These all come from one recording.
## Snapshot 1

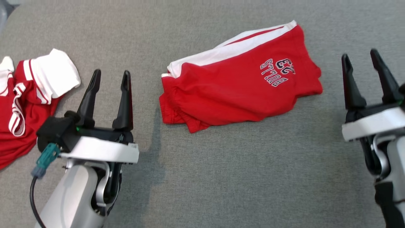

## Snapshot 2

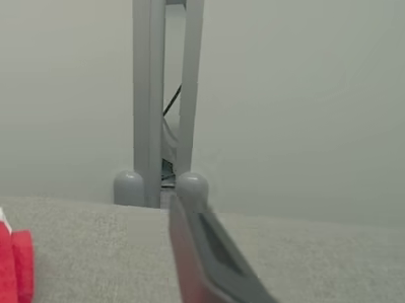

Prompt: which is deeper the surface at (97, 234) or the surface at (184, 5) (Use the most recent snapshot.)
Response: The surface at (184, 5)

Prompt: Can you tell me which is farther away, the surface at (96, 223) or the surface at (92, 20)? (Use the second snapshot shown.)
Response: The surface at (92, 20)

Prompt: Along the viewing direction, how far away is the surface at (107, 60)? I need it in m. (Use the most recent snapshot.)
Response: 0.561 meters

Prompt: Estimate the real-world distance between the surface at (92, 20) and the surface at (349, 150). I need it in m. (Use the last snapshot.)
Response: 0.319 meters

